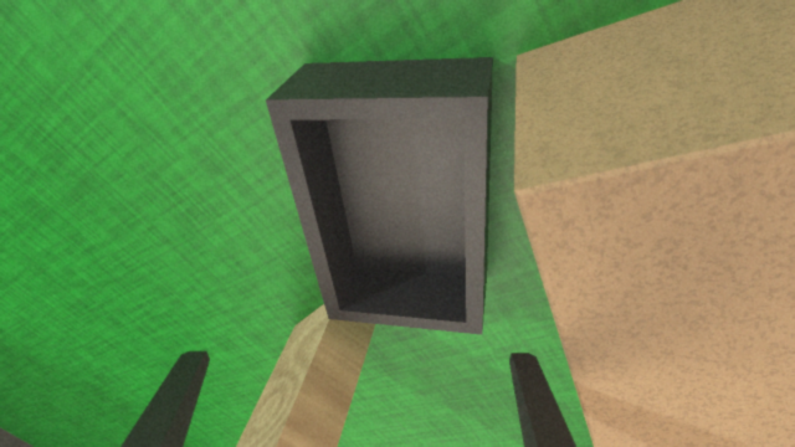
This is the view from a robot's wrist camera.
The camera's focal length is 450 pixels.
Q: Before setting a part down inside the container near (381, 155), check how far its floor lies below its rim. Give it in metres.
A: 0.026 meters
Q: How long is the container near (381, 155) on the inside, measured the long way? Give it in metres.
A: 0.085 meters
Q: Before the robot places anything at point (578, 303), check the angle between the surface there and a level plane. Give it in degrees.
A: 0°
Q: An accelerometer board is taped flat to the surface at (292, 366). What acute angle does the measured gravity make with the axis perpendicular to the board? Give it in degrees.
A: 90°
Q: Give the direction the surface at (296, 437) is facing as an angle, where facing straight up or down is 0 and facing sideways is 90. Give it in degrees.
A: 90°
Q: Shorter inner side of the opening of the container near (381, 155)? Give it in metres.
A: 0.052 meters
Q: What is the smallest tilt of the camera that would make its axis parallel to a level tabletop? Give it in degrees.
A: 50°
